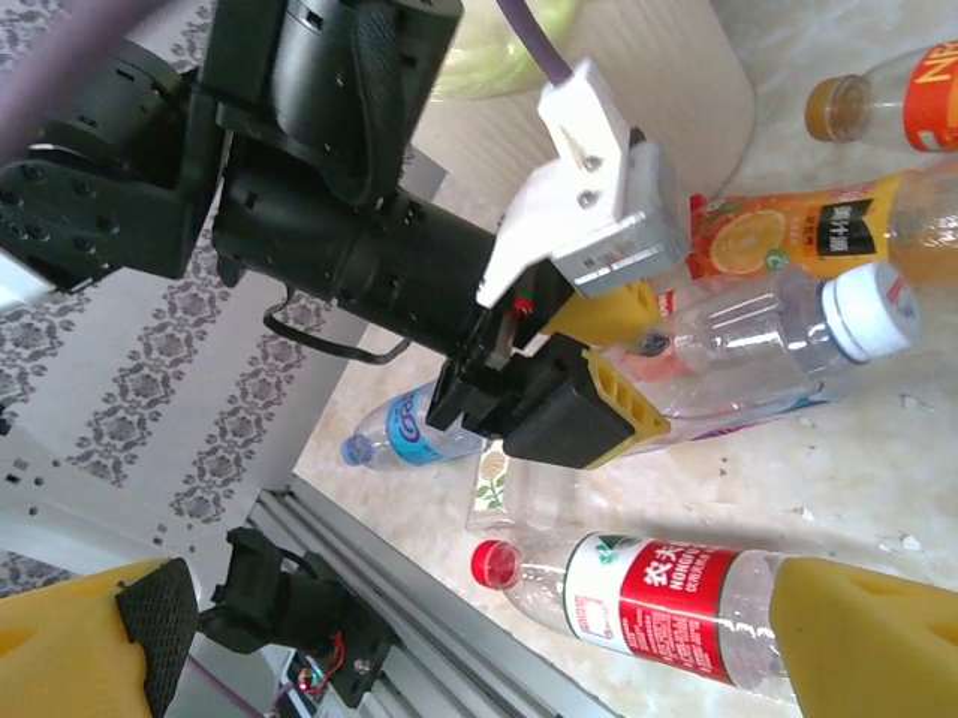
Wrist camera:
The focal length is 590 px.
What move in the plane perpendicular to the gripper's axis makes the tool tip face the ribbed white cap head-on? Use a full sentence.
For a straight-on approach to the ribbed white cap, shift the end effector 13.0cm right and 0.6cm up.
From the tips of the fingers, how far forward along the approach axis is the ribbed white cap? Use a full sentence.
In the pointing direction, the distance still to close between the jaws and the ribbed white cap is 11.4cm.
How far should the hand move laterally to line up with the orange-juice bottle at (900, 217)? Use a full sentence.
The left/right gap between the gripper fingers and the orange-juice bottle at (900, 217) measures 21.0cm right.
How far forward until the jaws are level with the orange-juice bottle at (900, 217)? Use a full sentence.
The approach-axis offset between the TCP and the orange-juice bottle at (900, 217) is 22.3cm.
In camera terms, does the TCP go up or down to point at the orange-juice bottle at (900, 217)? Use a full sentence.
For the jaws to point directly at the orange-juice bottle at (900, 217), the camera frame direction is up.
